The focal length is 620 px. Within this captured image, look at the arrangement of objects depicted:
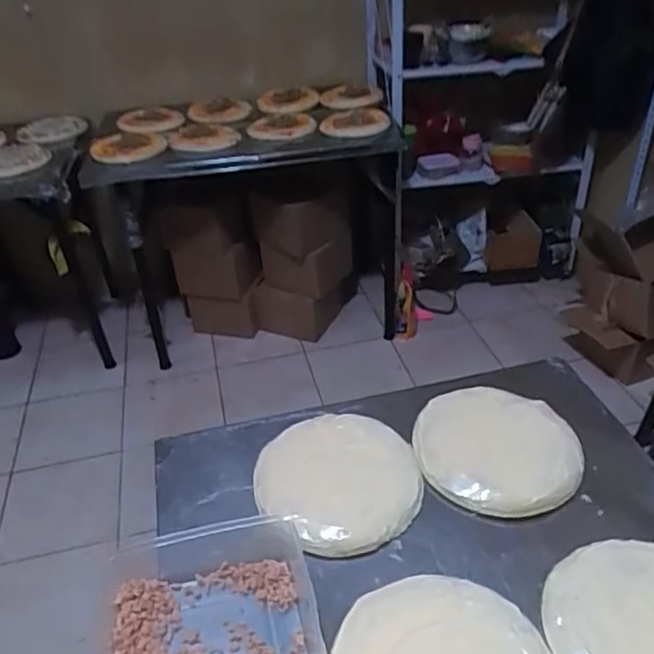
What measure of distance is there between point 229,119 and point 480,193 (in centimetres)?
90.6

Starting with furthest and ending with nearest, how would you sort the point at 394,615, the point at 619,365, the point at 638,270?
1. the point at 619,365
2. the point at 638,270
3. the point at 394,615

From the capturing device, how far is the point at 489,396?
2.763 ft

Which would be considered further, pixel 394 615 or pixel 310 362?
pixel 310 362

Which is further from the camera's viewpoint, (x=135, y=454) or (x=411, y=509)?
(x=135, y=454)

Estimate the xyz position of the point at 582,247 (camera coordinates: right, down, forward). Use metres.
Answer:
(0.887, -0.277, 2.153)

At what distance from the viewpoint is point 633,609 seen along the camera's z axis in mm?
601

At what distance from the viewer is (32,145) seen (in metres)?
1.70

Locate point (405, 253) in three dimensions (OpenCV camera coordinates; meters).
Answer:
(0.264, -0.247, 2.089)

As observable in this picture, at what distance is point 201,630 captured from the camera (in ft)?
2.04

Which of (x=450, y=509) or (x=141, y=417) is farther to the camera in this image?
(x=141, y=417)

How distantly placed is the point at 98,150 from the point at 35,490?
3.068ft

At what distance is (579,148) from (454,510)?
1.71m

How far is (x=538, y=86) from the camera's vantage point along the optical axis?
1.93 meters

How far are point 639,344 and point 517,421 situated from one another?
120.5cm

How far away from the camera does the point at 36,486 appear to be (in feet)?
5.58

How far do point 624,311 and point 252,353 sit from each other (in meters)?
1.17

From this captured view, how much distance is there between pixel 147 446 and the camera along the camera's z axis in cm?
179.4

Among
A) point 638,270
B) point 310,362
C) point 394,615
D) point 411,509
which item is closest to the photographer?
point 394,615

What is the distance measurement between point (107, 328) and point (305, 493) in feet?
5.24

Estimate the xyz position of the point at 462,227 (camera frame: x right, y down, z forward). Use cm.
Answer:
(49.8, -36.5, 226.9)

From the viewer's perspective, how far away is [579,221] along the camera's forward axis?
2204 millimetres

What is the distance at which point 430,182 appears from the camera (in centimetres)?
210.0
